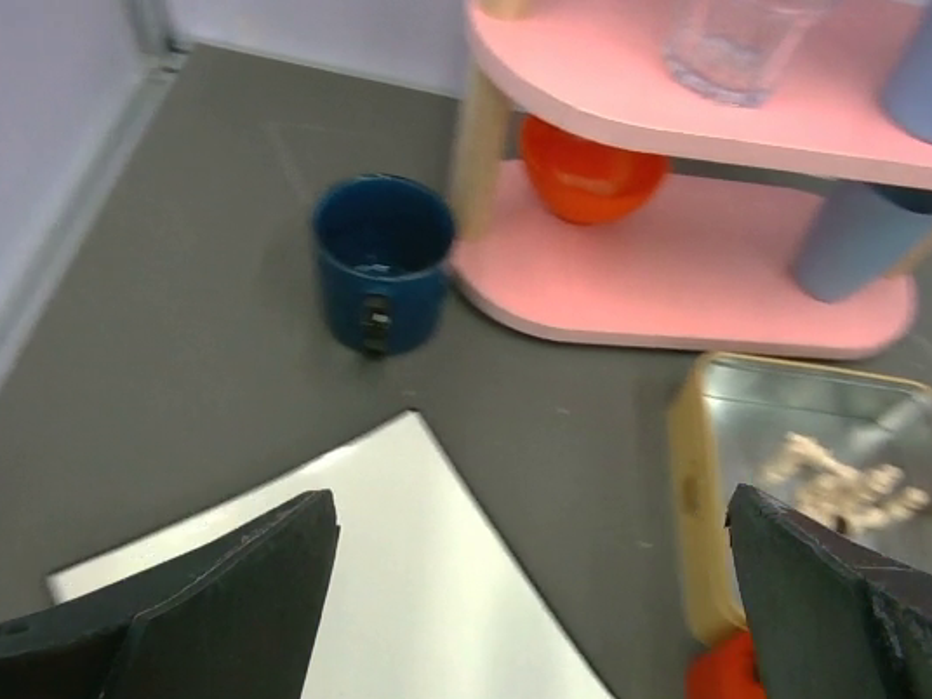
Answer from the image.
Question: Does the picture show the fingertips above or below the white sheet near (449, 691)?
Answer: Above

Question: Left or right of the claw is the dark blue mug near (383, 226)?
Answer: Left

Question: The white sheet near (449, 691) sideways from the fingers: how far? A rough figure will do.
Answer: Left 4 centimeters

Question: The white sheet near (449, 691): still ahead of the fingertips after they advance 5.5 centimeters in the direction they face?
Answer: No

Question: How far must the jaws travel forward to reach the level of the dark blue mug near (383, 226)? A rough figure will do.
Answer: 31 centimeters

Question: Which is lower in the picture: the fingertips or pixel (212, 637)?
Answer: Pixel (212, 637)

